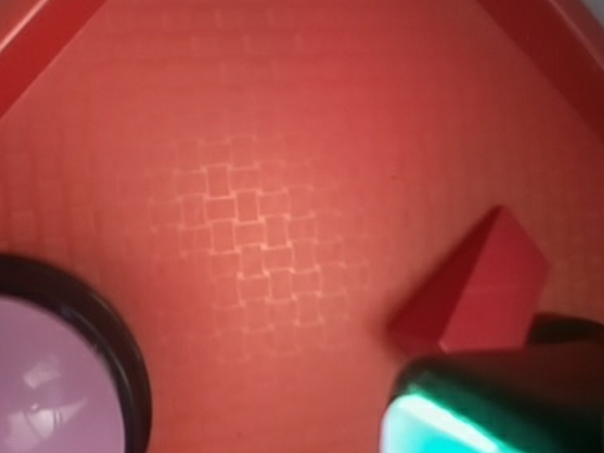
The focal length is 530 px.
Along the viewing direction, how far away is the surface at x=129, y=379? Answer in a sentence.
In camera coordinates, the surface at x=129, y=379 has a depth of 12.4 cm.

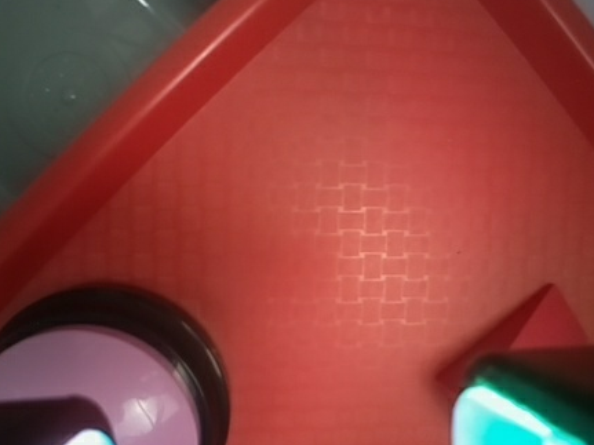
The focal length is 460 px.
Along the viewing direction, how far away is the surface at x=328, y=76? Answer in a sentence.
In camera coordinates, the surface at x=328, y=76 has a depth of 16.0 cm.

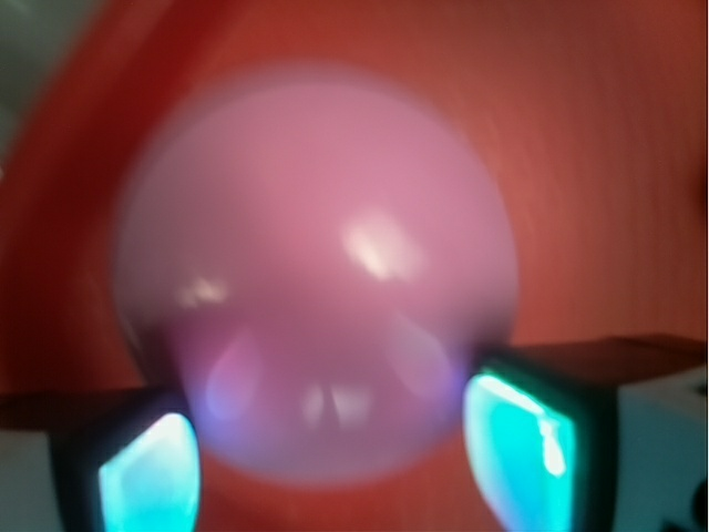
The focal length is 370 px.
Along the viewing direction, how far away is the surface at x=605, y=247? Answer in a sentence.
In camera coordinates, the surface at x=605, y=247 has a depth of 9.8 cm.

